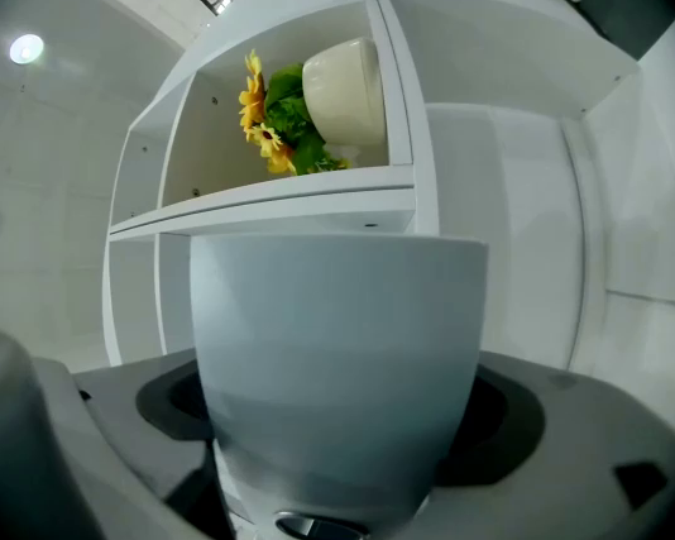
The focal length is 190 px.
1. is the point at x=319, y=142 closer than 100 mm to the camera
[1] No [2] Yes
1
2. Measured from the camera, is the point at x=302, y=125 farther than the point at x=214, y=101?
[1] No [2] Yes
1
3. Which sits closer to the camera, the point at x=421, y=205 or the point at x=168, y=129, in this frame?
[1] the point at x=168, y=129 [2] the point at x=421, y=205
2
4. distance camera the point at x=321, y=173
[1] 397 mm [2] 137 mm [3] 233 mm [4] 81 mm
2
5. What's the distance to the point at x=219, y=116 from the camera position?
[1] 29 mm [2] 60 mm [3] 125 mm [4] 261 mm
4
6. Taking depth into account, what's the distance between the point at x=421, y=205 and the point at x=214, y=101?
[1] 411 mm [2] 745 mm
1
7. Based on this photo, what's the distance between the point at x=319, y=142 and the point at x=321, y=173?
[1] 56 mm [2] 117 mm [3] 39 mm [4] 81 mm
2
